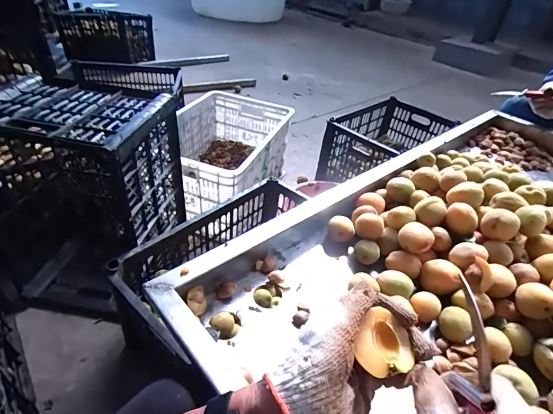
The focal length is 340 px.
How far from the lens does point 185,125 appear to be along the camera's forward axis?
1.39 metres

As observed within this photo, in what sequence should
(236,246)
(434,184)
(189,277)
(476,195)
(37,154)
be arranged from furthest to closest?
(37,154) → (434,184) → (476,195) → (236,246) → (189,277)

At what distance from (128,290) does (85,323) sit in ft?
1.09

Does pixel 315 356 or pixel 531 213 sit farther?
pixel 531 213

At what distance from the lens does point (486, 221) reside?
1.547 ft

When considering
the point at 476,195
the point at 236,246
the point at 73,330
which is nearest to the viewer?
the point at 236,246

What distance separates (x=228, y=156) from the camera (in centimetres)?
149.1

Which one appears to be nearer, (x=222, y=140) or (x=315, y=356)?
(x=315, y=356)

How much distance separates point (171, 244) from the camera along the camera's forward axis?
2.376 feet

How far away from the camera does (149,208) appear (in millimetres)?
766

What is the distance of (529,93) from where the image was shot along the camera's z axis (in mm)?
837

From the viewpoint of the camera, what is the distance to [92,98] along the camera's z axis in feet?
2.50

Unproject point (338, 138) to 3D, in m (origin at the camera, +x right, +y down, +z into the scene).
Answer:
(0.244, -0.270, 1.346)

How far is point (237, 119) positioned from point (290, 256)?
1127 mm

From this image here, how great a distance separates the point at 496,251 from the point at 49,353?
35.55 inches

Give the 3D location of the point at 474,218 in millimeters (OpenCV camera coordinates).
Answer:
(282, 17, 482)

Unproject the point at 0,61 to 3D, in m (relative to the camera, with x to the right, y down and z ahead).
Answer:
(-0.839, -0.443, 1.048)

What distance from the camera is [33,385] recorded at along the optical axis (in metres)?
0.71

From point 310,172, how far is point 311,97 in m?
1.15

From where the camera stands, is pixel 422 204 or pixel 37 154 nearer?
pixel 422 204

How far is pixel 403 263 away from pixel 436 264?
4.2cm

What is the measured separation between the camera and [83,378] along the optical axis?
0.73 metres

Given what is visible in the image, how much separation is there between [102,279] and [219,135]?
86.4 centimetres
